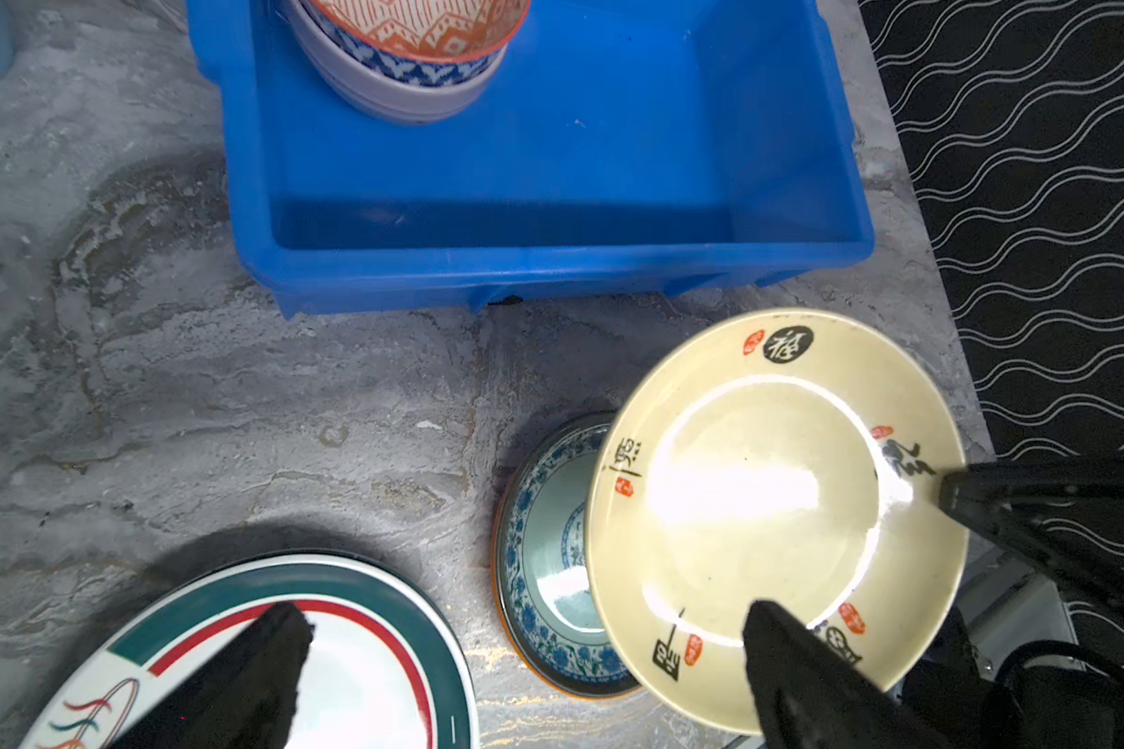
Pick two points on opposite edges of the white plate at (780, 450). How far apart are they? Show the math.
Physical size ≈ 15.2 cm
Edge pixels: (590, 579), (962, 450)
Apparent size = sqrt((962 - 590)^2 + (579 - 450)^2) = 394 px
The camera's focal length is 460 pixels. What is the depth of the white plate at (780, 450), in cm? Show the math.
Distance = focal length * physical size / apparent size = 460 * 15.2 / 394 = 17.7 cm
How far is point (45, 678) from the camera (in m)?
0.191
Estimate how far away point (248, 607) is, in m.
0.208
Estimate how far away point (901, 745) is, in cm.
5.7
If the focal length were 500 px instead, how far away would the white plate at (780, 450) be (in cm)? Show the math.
Distance = focal length * physical size / apparent size = 500 * 15.2 / 394 = 19.3 cm
